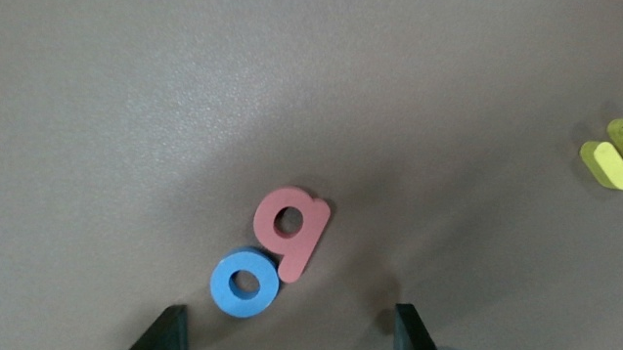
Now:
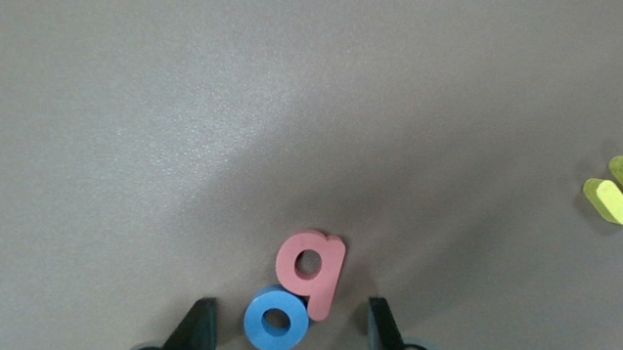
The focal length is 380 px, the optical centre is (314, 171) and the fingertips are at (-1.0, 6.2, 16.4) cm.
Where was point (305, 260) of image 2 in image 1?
[286, 218]
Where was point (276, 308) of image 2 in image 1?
[245, 269]
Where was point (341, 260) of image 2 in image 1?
[325, 223]
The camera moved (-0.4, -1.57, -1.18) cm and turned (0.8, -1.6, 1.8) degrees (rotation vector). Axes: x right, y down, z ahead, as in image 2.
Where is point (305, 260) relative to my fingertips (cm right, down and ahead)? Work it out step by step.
Same point in image 1: (286, 218)
Lens distortion: small
Corrected for the turn = (286, 218) rotated by (-0.8, 1.6, -1.8) degrees = (298, 224)
Shift in y = 224 - 260 = -36 px
Pixels from centre = 224 - 171 = 53 px
Depth = (focal length · move down - pixels from centre · move ahead) / shift = (380 · (-1.57) - 53 · (-1.18)) / (-36) = (-596.6 - (-62.54)) / (-36) = -534.06 / (-36) = 14.8 cm
Right of the camera = (x - centre x) · depth / focal length = (305 - 314) · 14.8 / 380 = -0.4 cm
Down from the camera = (y - centre y) · depth / focal length = (260 - 171) · 14.8 / 380 = 3.5 cm
From the fingertips = (right, down, depth) - fingertips = (-0.4, 3.5, 14.8) - (-1.0, 6.2, 16.4) = (0.6, -2.7, -1.6) cm
Between the fingers? no
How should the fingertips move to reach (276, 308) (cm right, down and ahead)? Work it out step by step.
Same point in image 1: (245, 269)
Lens distortion: small
Corrected for the turn = (245, 269) rotated by (-0.8, 1.6, -1.8) degrees = (259, 276)
Shift in y = 276 - 308 = -32 px
Pixels from centre = 276 - 171 = 105 px
Depth = (focal length · move down - pixels from centre · move ahead) / shift = (380 · (-1.57) - 105 · (-1.18)) / (-32) = (-596.6 - (-123.9)) / (-32) = -472.7 / (-32) = 14.8 cm
Right of the camera = (x - centre x) · depth / focal length = (276 - 314) · 14.8 / 380 = -1.5 cm
Down from the camera = (y - centre y) · depth / focal length = (308 - 171) · 14.8 / 380 = 5.3 cm
From the fingertips = (right, down, depth) - fingertips = (-1.5, 5.3, 14.8) - (-1.0, 6.2, 16.4) = (-0.5, -0.9, -1.6) cm
Between the fingers? maybe
